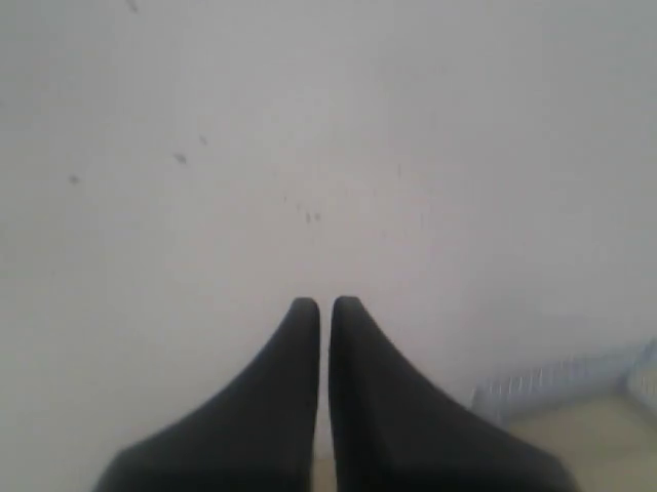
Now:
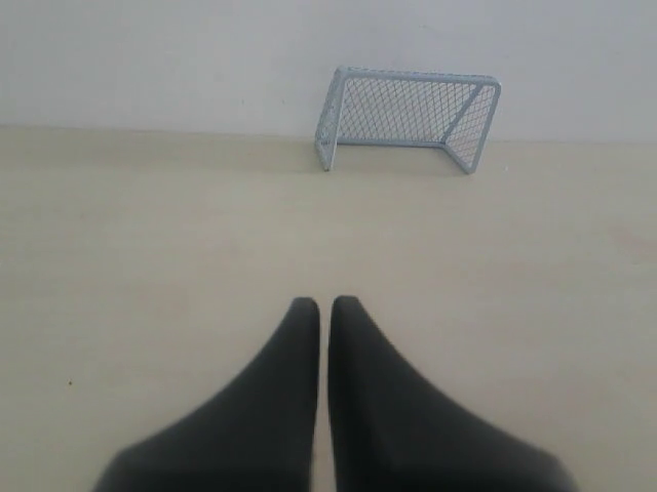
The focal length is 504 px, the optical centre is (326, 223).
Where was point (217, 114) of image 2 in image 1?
hidden
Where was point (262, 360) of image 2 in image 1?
on the gripper
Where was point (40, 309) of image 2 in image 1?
out of view
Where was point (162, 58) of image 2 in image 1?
hidden
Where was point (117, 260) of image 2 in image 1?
out of view
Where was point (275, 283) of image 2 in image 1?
out of view
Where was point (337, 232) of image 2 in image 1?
out of view
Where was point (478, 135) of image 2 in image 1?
out of view
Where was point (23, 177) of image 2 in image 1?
out of view
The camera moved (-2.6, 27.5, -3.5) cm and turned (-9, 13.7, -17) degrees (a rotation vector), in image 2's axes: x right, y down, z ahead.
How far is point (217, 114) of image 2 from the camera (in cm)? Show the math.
Match in image 1: hidden, so can't triangulate
Depth by eye ≈ 67.5 cm
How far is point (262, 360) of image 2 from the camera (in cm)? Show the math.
Match in image 1: it moves with the camera, so can't triangulate
Depth by eye ≈ 8.3 cm
